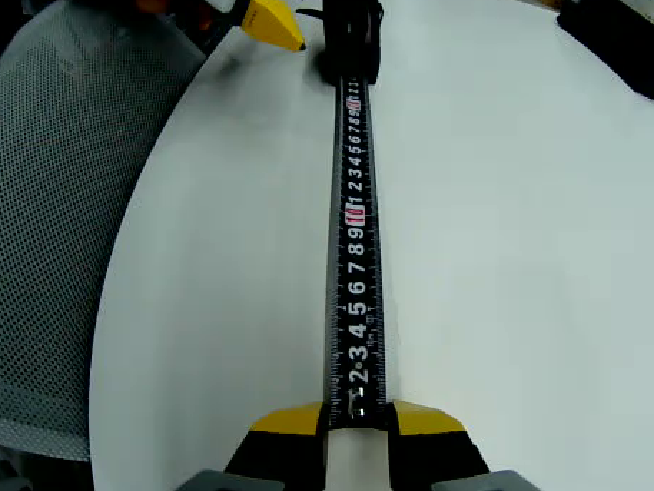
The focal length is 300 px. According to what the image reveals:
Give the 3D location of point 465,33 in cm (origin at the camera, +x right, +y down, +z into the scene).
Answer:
(16.3, -26.4, 27.8)

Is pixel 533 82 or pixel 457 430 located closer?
pixel 457 430

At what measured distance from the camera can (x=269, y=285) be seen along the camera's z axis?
15.6cm

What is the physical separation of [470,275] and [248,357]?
0.12 meters

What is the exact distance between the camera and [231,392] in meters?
0.13

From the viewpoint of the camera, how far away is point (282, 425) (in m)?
0.08

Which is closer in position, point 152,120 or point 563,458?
point 563,458

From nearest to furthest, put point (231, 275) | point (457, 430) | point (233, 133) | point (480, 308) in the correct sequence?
point (457, 430)
point (480, 308)
point (231, 275)
point (233, 133)

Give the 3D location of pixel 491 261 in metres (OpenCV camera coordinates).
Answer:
(0.087, 0.008, 0.145)

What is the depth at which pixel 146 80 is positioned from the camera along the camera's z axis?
0.840ft

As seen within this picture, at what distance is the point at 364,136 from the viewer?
18.6 centimetres

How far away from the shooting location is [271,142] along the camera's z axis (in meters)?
0.21

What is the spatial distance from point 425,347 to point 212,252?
0.418 ft

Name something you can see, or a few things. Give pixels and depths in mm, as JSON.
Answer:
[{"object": "case", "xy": [351, 17], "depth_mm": 181}, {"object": "blade", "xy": [354, 239], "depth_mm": 149}]

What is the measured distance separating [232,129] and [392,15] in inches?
11.20

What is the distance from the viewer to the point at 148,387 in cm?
13.7

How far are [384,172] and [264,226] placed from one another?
0.08 m

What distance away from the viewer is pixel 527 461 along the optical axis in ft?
0.31
